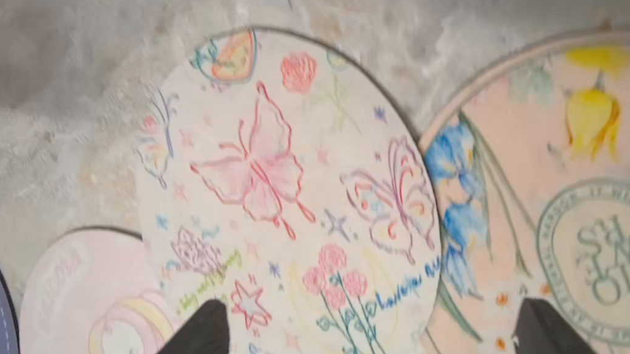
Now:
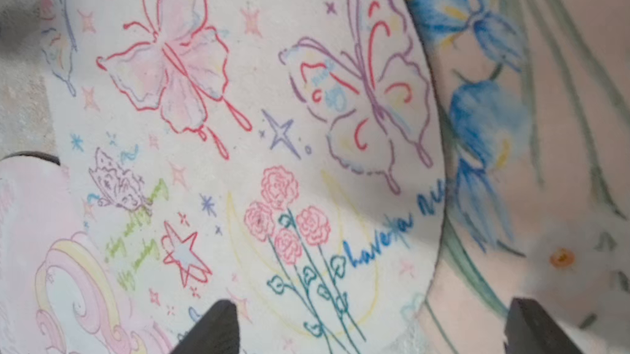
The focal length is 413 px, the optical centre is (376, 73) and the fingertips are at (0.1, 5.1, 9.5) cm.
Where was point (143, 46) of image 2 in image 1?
[235, 161]
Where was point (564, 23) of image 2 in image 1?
[503, 179]
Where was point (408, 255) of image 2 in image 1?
[418, 300]
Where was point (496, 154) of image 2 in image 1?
[468, 243]
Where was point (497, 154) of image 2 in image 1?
[469, 243]
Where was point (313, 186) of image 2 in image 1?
[357, 258]
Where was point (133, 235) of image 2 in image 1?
[206, 292]
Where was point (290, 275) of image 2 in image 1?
[335, 317]
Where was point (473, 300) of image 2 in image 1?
[454, 326]
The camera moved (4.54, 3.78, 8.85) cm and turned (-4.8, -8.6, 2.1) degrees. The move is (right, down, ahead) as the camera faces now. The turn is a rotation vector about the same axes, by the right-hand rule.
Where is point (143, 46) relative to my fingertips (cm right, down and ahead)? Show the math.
In image 1: (235, 161)
Lens distortion: small
With the camera's turn undone = (235, 161) rotated by (4.8, 8.6, -2.1) degrees = (305, 126)
Parallax in x = 305 - 143 = 162 px
Pixels from centre = 305 - 376 = -71 px
Depth = (focal length * move right - pixels from centre * move ahead) / parallax = (413 * 4.54 - (-71) * 8.85) / 162 = (1875.02 - (-628.35)) / 162 = 2503.37 / 162 = 15.5 cm
Right of the camera = (x - centre x) * depth / focal length = (143 - 376) * 15.5 / 413 = -8.7 cm
Down from the camera = (y - centre y) * depth / focal length = (46 - 73) * 15.5 / 413 = -1.0 cm
Offset = (right, down, depth) - fingertips = (-8.7, -1.0, 15.5) - (0.1, 5.1, 9.5) = (-8.8, -6.1, 6.0) cm
Would the fingertips close on that exact spot? no
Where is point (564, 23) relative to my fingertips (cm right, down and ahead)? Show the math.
In image 1: (503, 179)
Lens distortion: small, but non-square pixels can throw off triangulation
Depth: about 9.2 cm
Right of the camera = (x - centre x) * depth / focal length = (564 - 376) * 9.2 / 413 = 4.2 cm
Down from the camera = (y - centre y) * depth / focal length = (23 - 73) * 9.2 / 413 = -1.1 cm
Offset = (right, down, depth) - fingertips = (4.2, -1.1, 9.2) - (0.1, 5.1, 9.5) = (4.1, -6.2, -0.3) cm
Would the fingertips close on that exact spot? no
